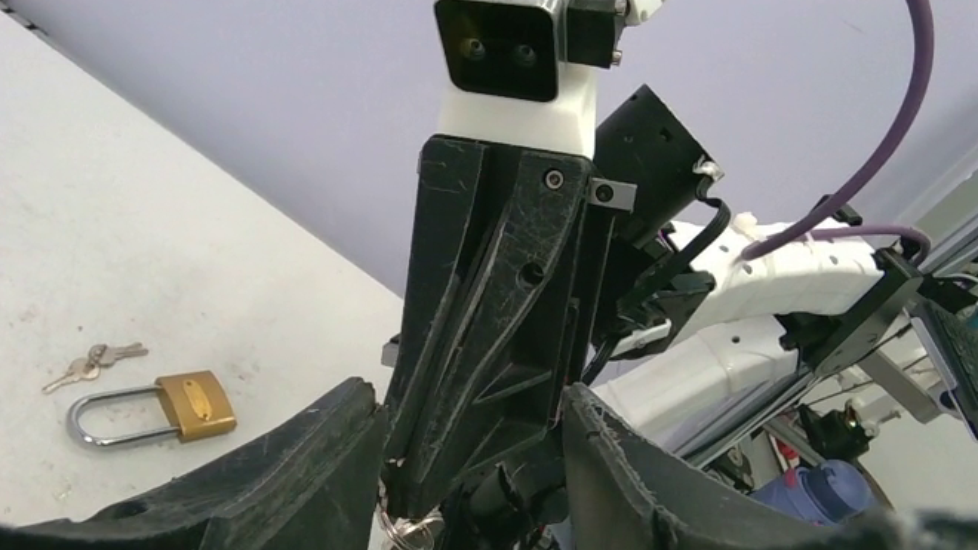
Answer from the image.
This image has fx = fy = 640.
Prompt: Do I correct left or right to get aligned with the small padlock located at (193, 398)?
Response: left

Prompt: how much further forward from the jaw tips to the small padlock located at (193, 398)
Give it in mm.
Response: About 190 millimetres along the axis.

